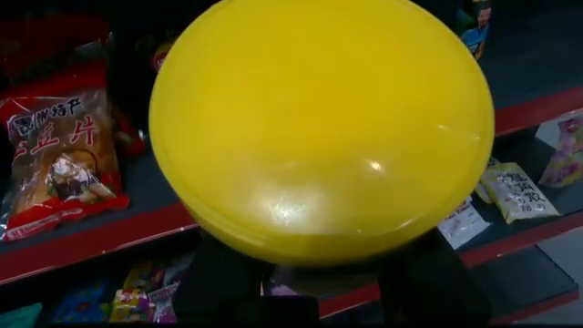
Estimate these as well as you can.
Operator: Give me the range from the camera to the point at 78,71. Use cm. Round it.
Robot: I'd estimate 49 cm.
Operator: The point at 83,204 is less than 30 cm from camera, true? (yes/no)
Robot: No
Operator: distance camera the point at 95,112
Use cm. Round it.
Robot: I'd estimate 46 cm.
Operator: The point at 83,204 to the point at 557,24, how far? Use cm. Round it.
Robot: Roughly 96 cm in a straight line.
